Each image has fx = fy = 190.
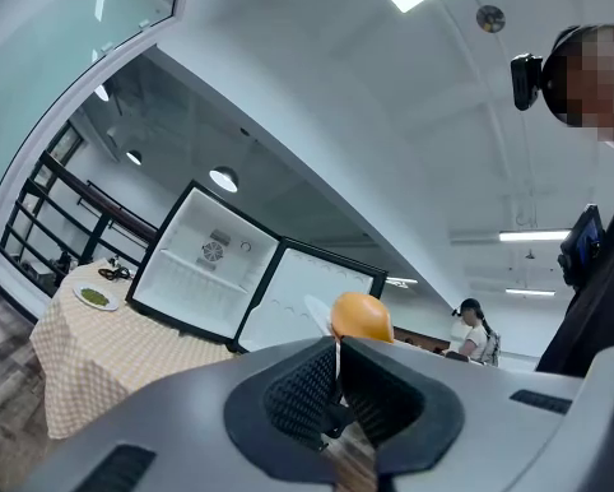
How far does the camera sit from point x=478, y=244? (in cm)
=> roughly 315.2 cm
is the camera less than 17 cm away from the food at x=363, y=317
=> no
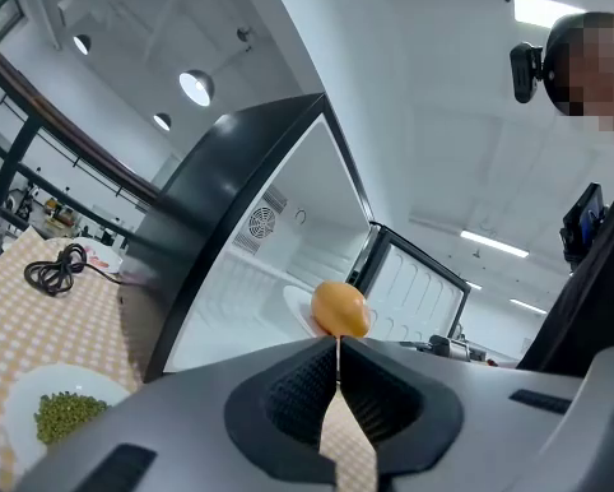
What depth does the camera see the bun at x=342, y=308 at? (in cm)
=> roughly 23.6 cm
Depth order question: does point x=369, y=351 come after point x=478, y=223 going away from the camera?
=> no
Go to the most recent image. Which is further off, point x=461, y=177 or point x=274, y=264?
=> point x=461, y=177
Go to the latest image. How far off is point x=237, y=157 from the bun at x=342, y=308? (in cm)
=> roughly 25.9 cm
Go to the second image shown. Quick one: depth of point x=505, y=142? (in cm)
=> roughly 159.6 cm
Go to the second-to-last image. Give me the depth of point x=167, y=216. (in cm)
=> roughly 59.6 cm
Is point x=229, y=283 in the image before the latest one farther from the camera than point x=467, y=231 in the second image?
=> no
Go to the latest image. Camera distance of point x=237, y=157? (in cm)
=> roughly 26.5 cm
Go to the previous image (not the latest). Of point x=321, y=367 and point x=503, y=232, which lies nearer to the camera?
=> point x=321, y=367
